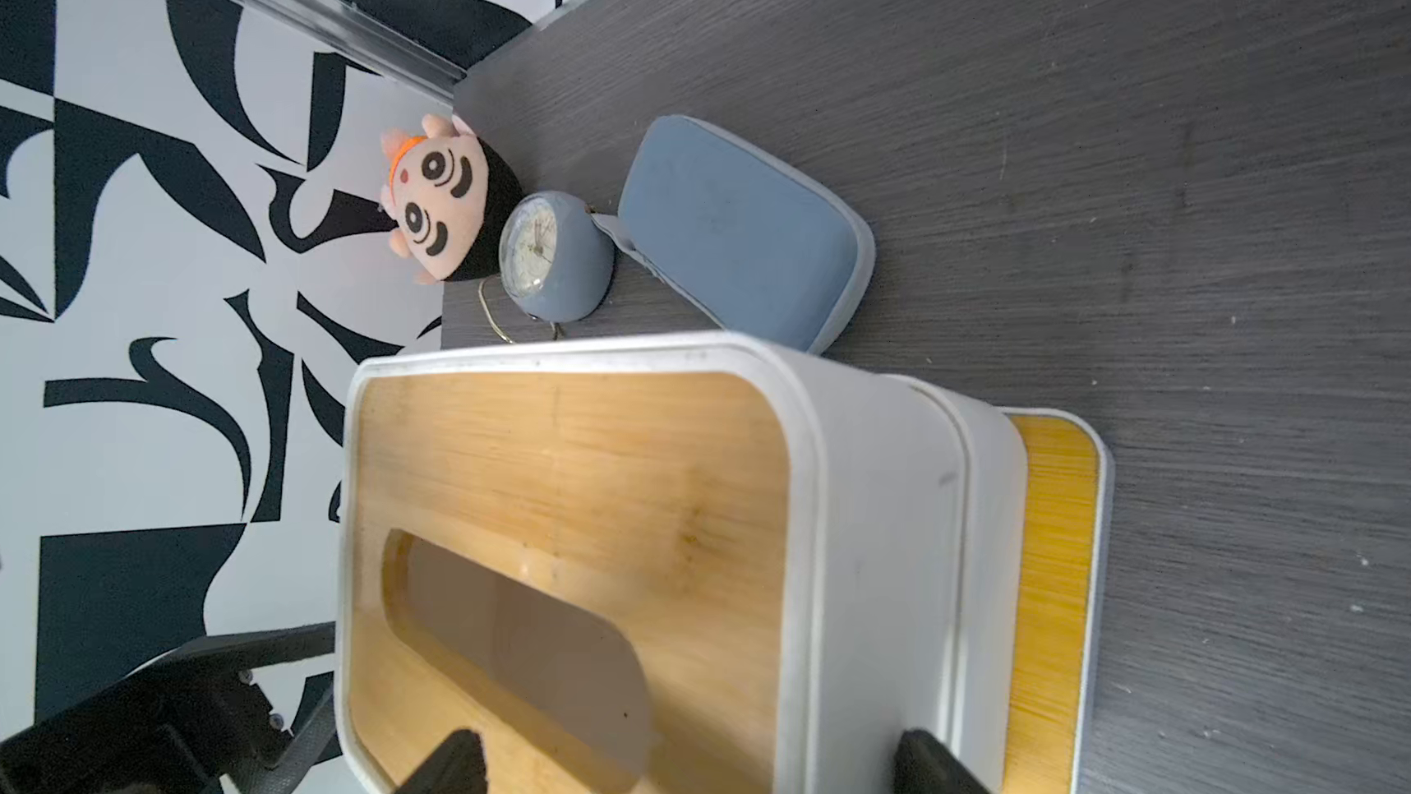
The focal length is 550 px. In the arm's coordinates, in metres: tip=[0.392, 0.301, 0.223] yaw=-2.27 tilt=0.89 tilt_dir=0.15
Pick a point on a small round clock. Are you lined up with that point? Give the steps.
Small round clock: at (553, 254)
Spot straight below the gripper: (696, 755)
Offset right in the image ≈ -0.262 m
Offset up in the image ≈ 0.193 m
Image right, in the arm's axes = (cos(yaw), sin(yaw)) = (cos(-2.27), sin(-2.27)) = (-0.644, -0.765)
Image up, in the arm's axes = (-sin(yaw), cos(yaw)) = (0.765, -0.644)
Move = offset right · image right + offset up · image up = -0.262 · (-0.644, -0.765) + 0.193 · (0.765, -0.644) = (0.316, 0.076) m
Goal = tip + move = (0.392, 0.301) + (0.316, 0.076) = (0.708, 0.377) m
Distance to move = √(0.316² + 0.076²) = 0.325 m
Lined up (within 0.02 m)? 0.325 ≥ 0.02, so no
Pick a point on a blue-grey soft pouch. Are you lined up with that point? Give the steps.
Blue-grey soft pouch: at (735, 233)
Spot straight below the gripper: (696, 755)
Offset right in the image ≈ -0.114 m (measured parallel to the ground, though from here the point appears right of the landing spot)
Offset up in the image ≈ 0.170 m
Image right, in the arm's axes = (cos(yaw), sin(yaw)) = (cos(-2.27), sin(-2.27)) = (-0.644, -0.765)
Image up, in the arm's axes = (-sin(yaw), cos(yaw)) = (0.765, -0.644)
Move = offset right · image right + offset up · image up = -0.114 · (-0.644, -0.765) + 0.170 · (0.765, -0.644) = (0.203, -0.022) m
Goal = tip + move = (0.392, 0.301) + (0.203, -0.022) = (0.595, 0.279) m
Distance to move = √(0.203² + (-0.022)²) = 0.204 m
Lined up (within 0.02 m)? 0.204 ≥ 0.02, so no
